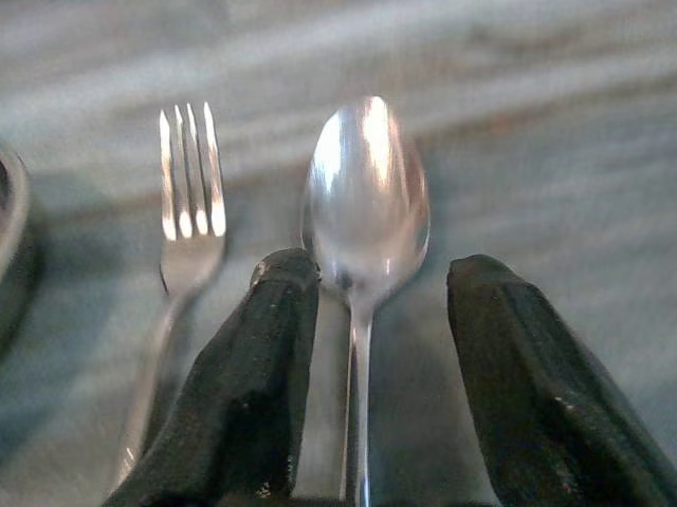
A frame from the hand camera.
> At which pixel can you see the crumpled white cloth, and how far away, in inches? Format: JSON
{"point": null, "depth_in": null}
> How much distance separates the camera from the spoon? Use inches. Format: JSON
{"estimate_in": 5.1}
> Give the depth of the spot at x=351, y=85 relative to the camera. Use inches. Format: JSON
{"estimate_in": 7.6}
> The spot at x=113, y=82 or the spot at x=125, y=294, farther from camera? Format: JSON
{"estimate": "spot at x=113, y=82"}
